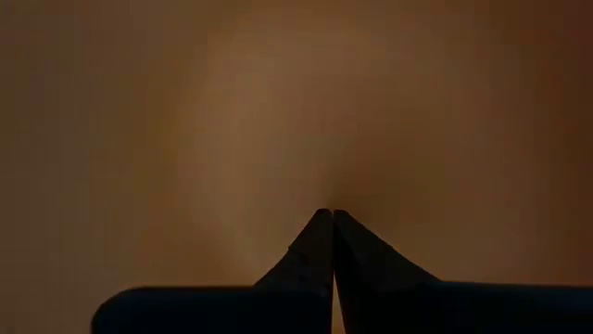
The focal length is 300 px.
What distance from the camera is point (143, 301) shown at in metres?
0.035

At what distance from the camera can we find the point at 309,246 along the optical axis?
0.073 meters

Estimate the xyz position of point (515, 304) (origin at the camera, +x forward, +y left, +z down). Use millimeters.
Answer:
(35, -25, 16)

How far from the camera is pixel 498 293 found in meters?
0.034

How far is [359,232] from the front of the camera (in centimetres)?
8.1

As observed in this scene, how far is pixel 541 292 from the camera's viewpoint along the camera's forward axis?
0.035 meters

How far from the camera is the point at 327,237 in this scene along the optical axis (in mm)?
78

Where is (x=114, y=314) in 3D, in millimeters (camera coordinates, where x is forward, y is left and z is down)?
(36, 22, 18)

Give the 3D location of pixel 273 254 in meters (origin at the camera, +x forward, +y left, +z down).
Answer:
(0.126, 0.011, 0.036)

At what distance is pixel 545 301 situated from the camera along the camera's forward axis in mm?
35

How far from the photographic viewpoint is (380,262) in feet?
0.213

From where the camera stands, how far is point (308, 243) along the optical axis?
0.246 feet
